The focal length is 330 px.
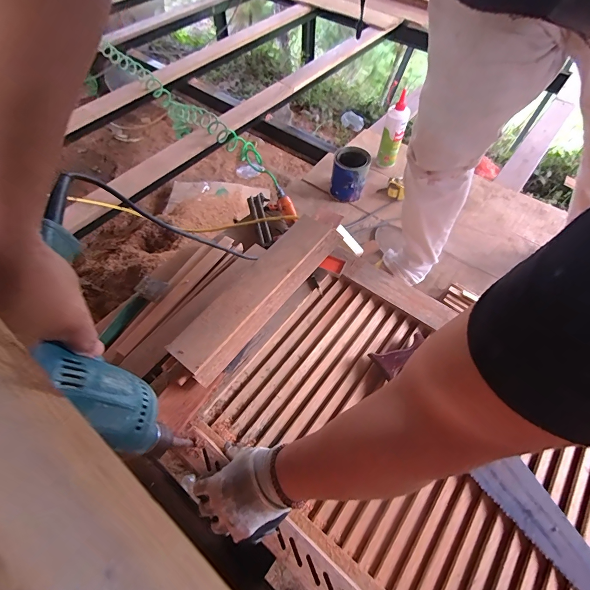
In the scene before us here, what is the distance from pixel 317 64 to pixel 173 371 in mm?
1578

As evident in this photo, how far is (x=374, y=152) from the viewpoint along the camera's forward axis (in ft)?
3.926

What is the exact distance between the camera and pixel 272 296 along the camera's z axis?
0.599m

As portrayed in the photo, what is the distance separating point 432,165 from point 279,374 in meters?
0.429

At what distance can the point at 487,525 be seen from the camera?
1.518 feet

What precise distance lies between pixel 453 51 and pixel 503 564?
0.680 metres

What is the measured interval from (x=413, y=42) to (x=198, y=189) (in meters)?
1.629

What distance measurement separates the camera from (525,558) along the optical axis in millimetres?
444

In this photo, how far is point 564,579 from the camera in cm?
43.2

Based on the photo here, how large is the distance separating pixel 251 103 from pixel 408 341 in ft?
3.977

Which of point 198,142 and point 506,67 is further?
point 198,142

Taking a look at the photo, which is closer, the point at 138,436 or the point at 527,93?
the point at 138,436

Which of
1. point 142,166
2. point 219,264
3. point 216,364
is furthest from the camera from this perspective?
point 142,166

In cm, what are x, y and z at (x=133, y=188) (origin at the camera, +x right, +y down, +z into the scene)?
(-54.3, -35.7, 110.8)

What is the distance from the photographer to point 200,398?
536 millimetres

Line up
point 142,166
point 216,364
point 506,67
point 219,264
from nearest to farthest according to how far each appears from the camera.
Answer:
1. point 506,67
2. point 216,364
3. point 219,264
4. point 142,166

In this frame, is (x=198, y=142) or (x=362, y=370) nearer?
(x=362, y=370)

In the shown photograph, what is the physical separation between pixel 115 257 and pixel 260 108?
1097mm

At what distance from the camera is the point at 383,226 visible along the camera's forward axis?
0.976 m

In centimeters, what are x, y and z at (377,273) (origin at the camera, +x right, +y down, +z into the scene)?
(17.2, -4.5, 68.6)

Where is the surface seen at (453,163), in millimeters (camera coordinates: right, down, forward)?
(246, -204, 510)

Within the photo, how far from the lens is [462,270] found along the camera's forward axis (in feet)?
2.993

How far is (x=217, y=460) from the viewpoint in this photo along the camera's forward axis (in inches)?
17.41
